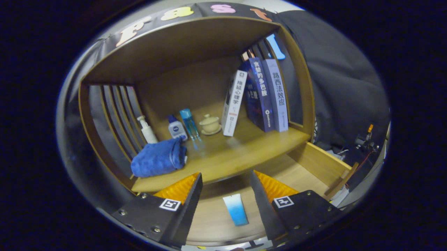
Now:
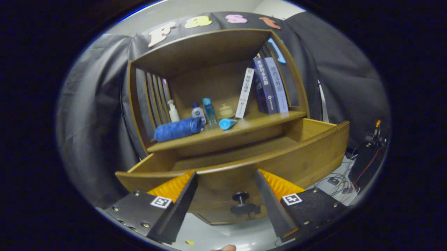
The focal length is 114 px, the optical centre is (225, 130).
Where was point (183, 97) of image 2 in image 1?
[156, 107]
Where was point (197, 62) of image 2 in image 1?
[170, 62]
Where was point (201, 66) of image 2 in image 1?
[176, 65]
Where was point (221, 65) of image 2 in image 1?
[202, 63]
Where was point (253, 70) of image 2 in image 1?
[245, 74]
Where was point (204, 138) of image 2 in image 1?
hidden
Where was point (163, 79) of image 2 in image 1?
[129, 88]
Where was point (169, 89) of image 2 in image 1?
[137, 98]
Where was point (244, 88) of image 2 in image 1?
[234, 98]
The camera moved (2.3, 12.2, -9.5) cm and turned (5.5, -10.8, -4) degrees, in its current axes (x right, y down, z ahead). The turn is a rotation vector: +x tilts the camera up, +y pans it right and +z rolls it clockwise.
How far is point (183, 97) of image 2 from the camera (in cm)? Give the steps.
Same point in image 1: (156, 107)
Lens distortion: too large to triangulate
Estimated depth ≈ 60.8 cm
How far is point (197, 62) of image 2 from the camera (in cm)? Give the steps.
Same point in image 1: (170, 62)
Lens distortion: too large to triangulate
Estimated depth ≈ 47.0 cm
